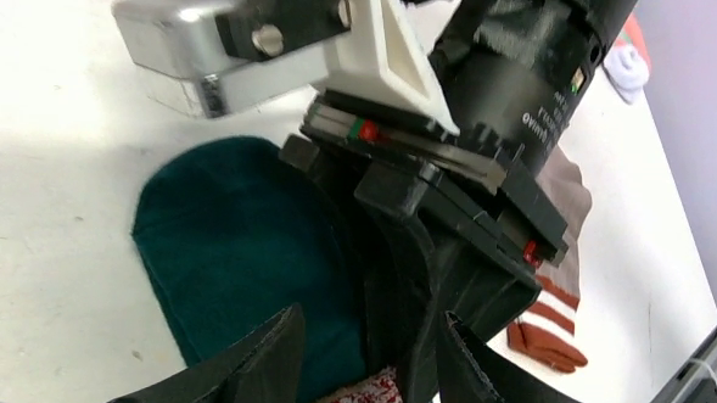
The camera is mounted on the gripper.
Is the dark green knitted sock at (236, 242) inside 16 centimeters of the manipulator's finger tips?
yes

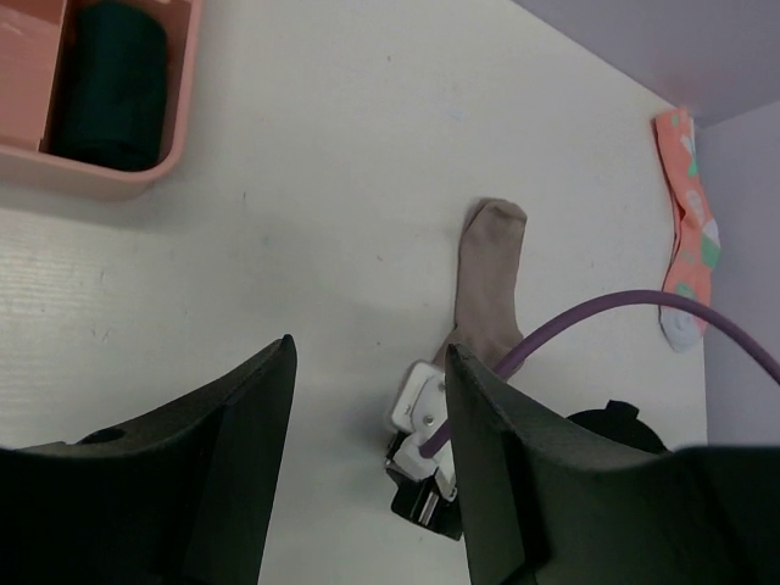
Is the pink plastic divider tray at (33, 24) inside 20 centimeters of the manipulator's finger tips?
no

